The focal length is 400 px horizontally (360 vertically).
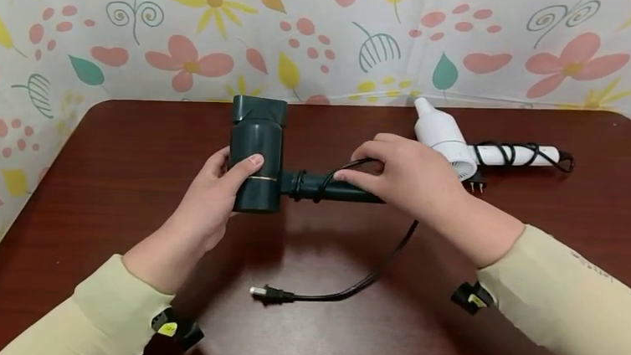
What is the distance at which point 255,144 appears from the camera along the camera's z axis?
462 mm

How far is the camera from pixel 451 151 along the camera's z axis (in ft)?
1.93

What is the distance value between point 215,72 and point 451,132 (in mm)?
414

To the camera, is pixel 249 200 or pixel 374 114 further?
pixel 374 114

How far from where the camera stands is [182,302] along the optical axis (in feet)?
1.66

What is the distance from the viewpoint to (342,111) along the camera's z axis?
0.81 m

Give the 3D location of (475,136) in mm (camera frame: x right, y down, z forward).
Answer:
(303, -89, 776)

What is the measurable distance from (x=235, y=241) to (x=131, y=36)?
41.2 centimetres

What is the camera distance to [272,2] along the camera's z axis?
0.55m

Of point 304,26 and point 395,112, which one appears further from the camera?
point 395,112

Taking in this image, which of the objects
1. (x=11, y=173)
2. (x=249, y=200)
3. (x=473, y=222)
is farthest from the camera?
(x=11, y=173)

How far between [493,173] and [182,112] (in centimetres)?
64.1

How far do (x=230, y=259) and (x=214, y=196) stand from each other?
16.9 centimetres

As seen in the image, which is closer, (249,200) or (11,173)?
(249,200)

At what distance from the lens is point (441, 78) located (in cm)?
69.4

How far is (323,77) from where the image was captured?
694 mm

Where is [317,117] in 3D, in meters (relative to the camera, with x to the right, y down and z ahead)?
(0.003, -0.141, 0.833)

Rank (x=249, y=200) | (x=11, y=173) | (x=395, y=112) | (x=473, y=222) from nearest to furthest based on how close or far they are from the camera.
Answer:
(x=473, y=222) → (x=249, y=200) → (x=11, y=173) → (x=395, y=112)

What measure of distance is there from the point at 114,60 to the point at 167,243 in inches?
18.18

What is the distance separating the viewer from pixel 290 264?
1.804ft

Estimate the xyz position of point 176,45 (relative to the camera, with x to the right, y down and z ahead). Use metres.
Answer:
(-0.236, -0.247, 0.637)

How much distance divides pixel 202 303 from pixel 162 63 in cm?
44.9

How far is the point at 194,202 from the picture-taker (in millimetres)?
412
